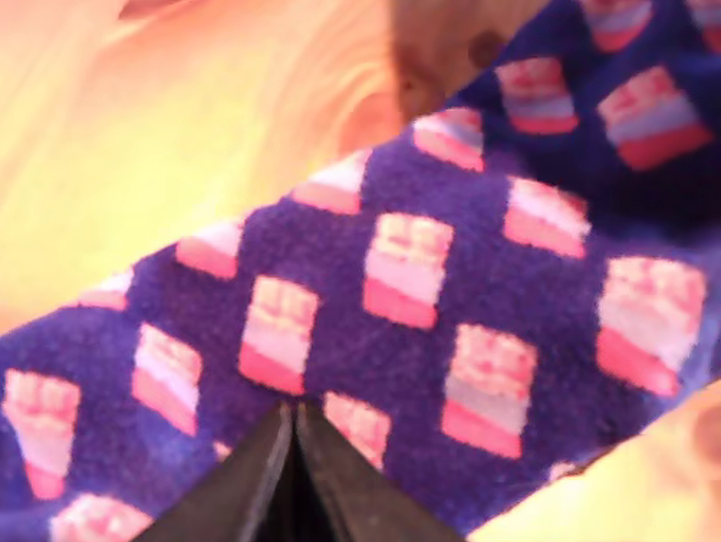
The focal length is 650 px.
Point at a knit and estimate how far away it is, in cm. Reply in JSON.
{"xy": [405, 288], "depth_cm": 12.9}
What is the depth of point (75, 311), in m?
0.132
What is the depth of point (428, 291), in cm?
12.8
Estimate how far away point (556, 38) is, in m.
0.154
